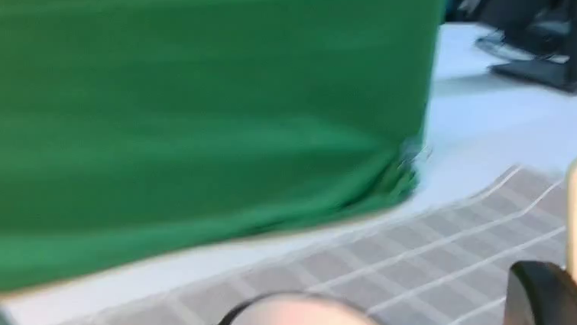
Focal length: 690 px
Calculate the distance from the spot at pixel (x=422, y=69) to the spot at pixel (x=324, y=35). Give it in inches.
About 5.2 inches, straight-line.

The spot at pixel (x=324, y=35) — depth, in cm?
The depth is 52.2 centimetres.

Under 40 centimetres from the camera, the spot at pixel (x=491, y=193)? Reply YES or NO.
NO.

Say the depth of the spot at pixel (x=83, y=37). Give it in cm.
Depth: 40.5 centimetres.

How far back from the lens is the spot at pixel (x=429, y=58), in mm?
I'd say 618 millimetres.

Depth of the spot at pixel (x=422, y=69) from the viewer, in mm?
Around 616 millimetres.

